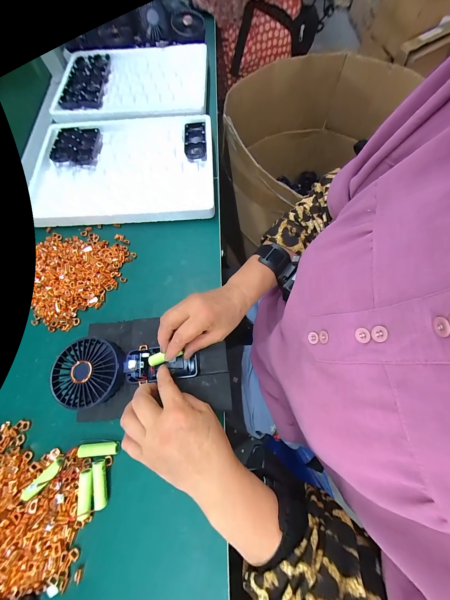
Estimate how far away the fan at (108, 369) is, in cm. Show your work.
Edge pixels: (54, 397), (195, 355)
Actual size: about 19.9 cm
Apparent size = sqrt((195 - 54)^2 + (397 - 355)^2) = 147 px
Focal length: about 210 px
Depth = focal length * actual size / apparent size = 210 * 19.9 / 147 = 28.4 cm
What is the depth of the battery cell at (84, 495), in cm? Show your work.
Edge pixels: (86, 469), (83, 521)
Actual size: about 6.4 cm
Apparent size = sqrt((86 - 83)^2 + (521 - 469)^2) = 52 px
Depth = focal length * actual size / apparent size = 210 * 6.4 / 52 = 25.8 cm
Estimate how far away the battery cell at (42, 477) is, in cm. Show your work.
Edge pixels: (21, 501), (64, 460)
Actual size: about 7.5 cm
Apparent size = sqrt((64 - 21)^2 + (501 - 460)^2) = 59 px
Depth = focal length * actual size / apparent size = 210 * 7.5 / 59 = 26.7 cm
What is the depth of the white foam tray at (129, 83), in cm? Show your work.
Edge pixels: (58, 88), (206, 77)
Actual size: about 34.7 cm
Apparent size = sqrt((206 - 58)^2 + (88 - 77)^2) = 148 px
Depth = focal length * actual size / apparent size = 210 * 34.7 / 148 = 49.2 cm
